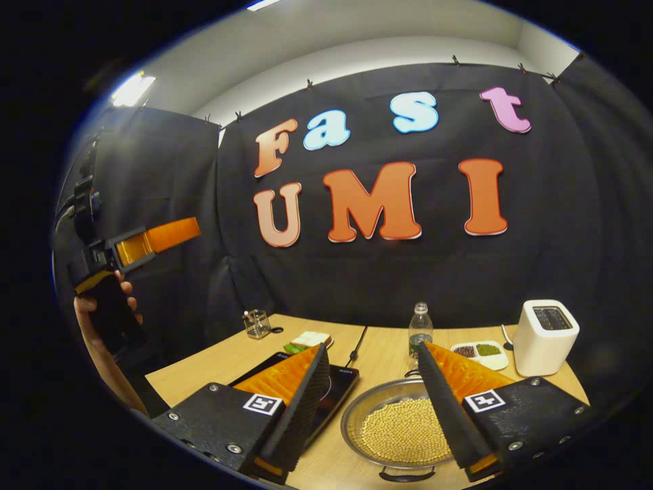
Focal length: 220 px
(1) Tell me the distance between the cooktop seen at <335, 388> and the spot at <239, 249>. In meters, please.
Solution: 0.948 meters
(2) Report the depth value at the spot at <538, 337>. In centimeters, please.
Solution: 24.4 centimeters
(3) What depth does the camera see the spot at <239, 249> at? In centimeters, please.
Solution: 112.6 centimeters
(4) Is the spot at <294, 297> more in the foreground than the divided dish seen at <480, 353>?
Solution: no
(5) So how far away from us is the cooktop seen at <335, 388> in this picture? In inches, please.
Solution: 14.9 inches
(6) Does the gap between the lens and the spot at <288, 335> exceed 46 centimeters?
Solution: yes
